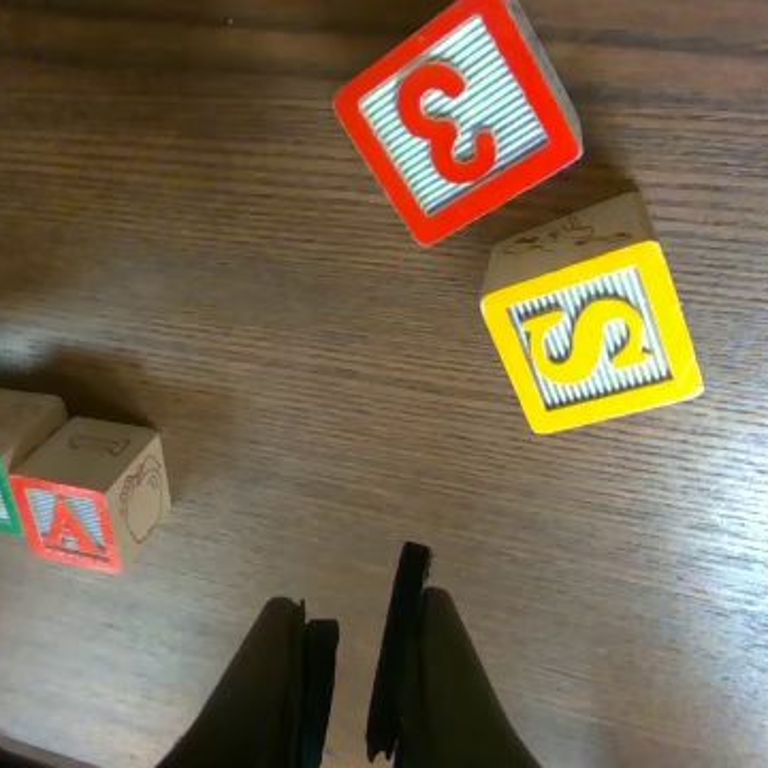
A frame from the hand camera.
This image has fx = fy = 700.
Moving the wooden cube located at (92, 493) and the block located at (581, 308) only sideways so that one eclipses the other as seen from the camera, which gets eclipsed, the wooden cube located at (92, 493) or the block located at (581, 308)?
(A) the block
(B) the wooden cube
(B) the wooden cube
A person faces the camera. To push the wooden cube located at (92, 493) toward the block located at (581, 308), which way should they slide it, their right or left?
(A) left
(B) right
(A) left
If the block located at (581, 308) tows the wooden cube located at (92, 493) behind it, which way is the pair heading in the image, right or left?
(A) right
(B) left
(A) right
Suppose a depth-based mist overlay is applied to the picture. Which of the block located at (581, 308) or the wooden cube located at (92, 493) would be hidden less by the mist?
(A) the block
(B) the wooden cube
(A) the block
